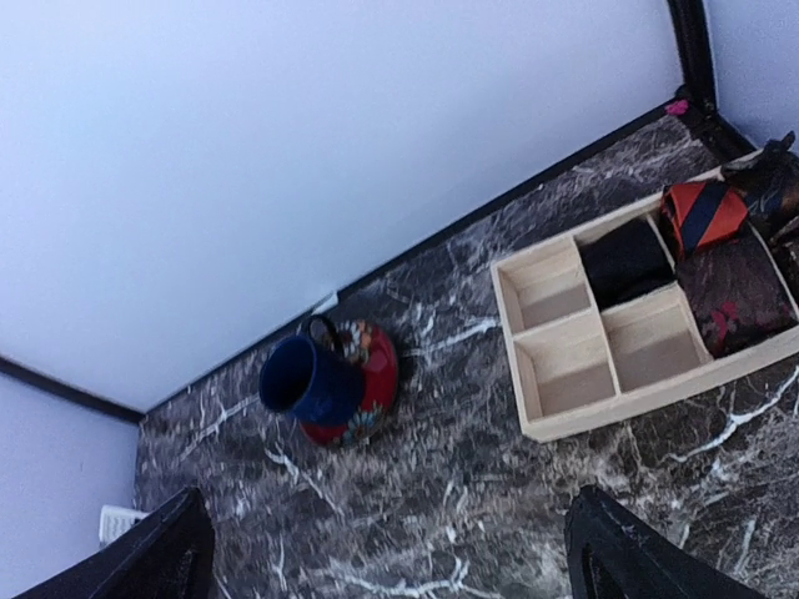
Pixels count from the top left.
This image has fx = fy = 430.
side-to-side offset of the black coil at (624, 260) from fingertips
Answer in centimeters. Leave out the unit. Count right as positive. 18.9
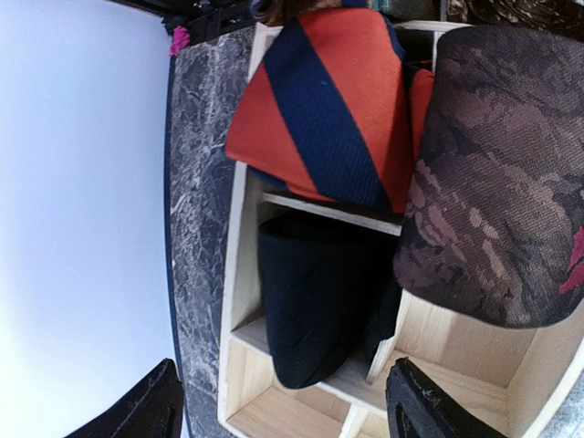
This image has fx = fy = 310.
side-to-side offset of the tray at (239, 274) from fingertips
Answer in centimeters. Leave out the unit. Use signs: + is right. -2.2
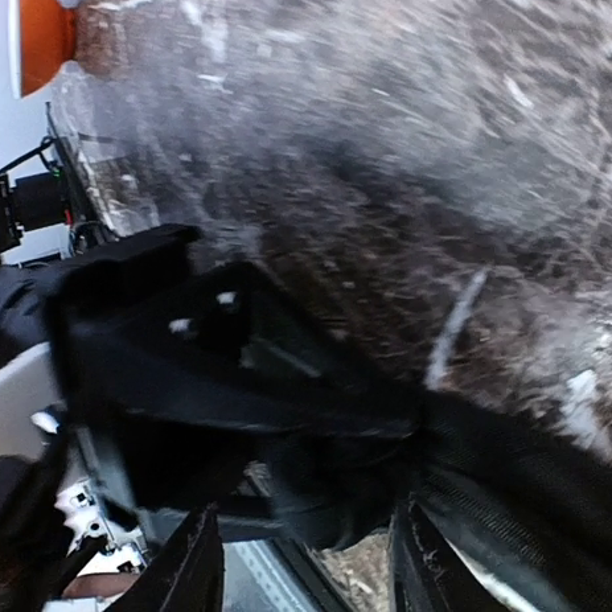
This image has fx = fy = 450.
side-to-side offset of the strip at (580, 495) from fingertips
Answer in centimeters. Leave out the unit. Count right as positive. 5.9
